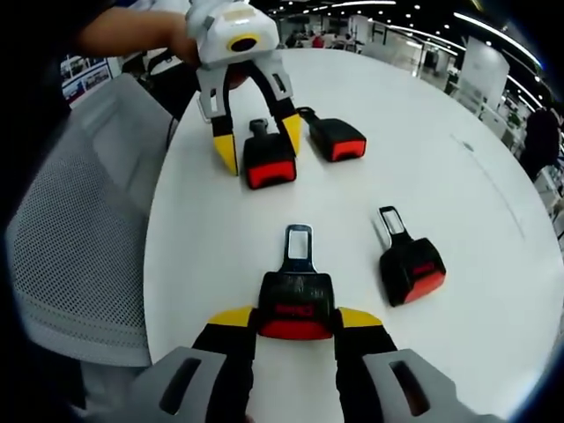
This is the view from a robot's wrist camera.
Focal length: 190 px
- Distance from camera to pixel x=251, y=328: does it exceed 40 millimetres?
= yep
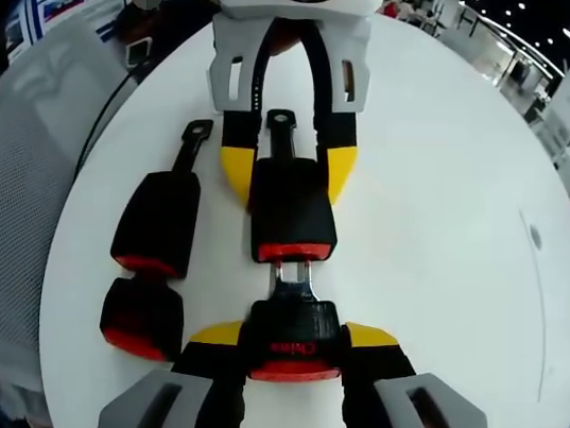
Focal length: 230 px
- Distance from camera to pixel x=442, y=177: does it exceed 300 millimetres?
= nope
